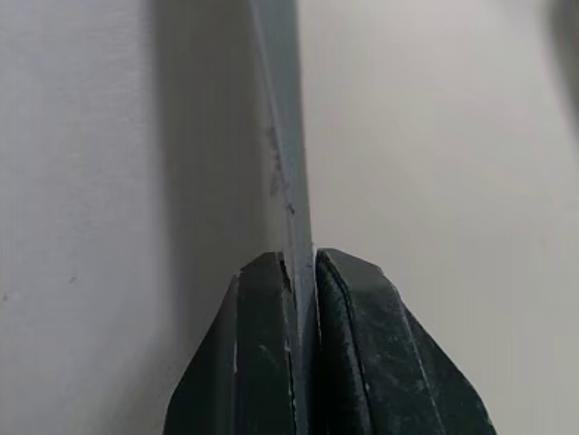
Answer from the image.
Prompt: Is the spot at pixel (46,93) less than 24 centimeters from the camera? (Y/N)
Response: Y.

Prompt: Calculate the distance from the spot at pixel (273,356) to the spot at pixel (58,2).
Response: 9.2 centimeters.

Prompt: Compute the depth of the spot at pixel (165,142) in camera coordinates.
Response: 11.5 centimeters.

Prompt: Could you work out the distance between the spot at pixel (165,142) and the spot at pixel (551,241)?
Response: 8.5 centimeters.

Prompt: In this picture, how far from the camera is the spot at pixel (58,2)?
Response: 12.0 centimeters.

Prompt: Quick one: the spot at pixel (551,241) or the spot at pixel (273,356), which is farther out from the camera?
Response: The spot at pixel (551,241).

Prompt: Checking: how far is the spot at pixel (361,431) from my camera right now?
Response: 6.3 centimeters.

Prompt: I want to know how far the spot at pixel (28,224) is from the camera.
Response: 11.9 centimeters.

